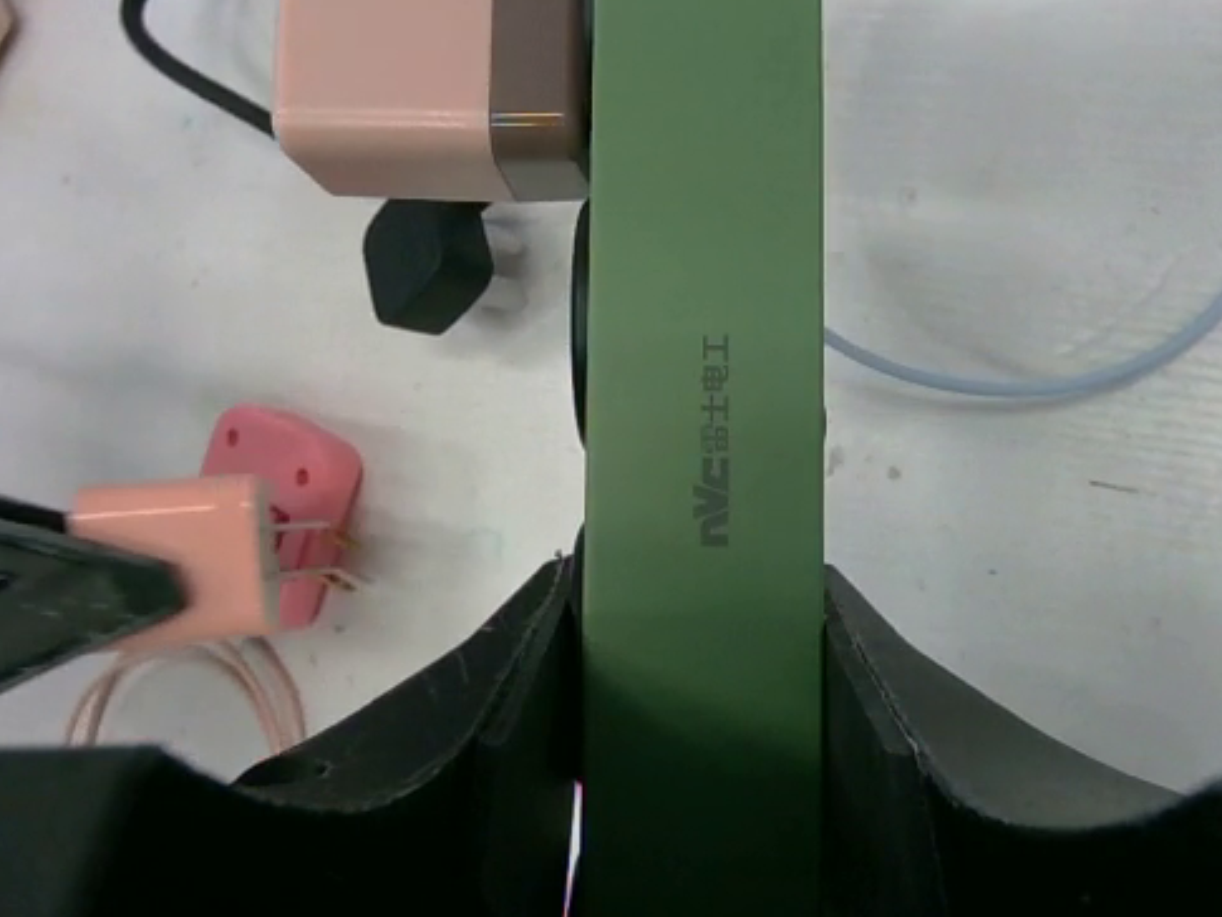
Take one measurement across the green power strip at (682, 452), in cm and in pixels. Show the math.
True span ≈ 2.7 cm
Edge pixels: (588, 452), (820, 454)
Span in pixels = √((820 − 588)² + (454 − 452)²) = 232 px
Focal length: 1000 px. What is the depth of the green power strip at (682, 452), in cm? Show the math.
Distance = focal length × true span / span in pixels = 1000 × 2.7 / 232 = 11.6 cm
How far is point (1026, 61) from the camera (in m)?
0.225
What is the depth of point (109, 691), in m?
0.362
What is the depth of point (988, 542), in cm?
22.1
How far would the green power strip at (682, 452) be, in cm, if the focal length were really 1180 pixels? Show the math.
Distance = focal length × true span / span in pixels = 1180 × 2.7 / 232 = 13.7 cm
